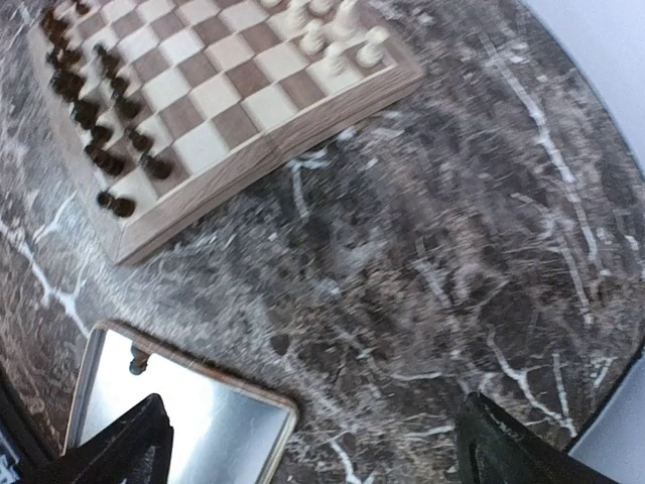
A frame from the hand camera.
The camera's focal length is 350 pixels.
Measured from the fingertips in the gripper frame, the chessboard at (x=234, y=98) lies 5.9 centimetres left, 8.2 centimetres up and 19.5 centimetres forward.
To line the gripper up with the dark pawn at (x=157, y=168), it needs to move 10.7 centimetres left.
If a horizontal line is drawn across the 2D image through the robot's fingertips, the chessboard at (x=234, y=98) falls above it.
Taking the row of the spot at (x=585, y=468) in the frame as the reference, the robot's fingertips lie above it.
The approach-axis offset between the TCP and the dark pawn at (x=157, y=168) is 15.4 centimetres.
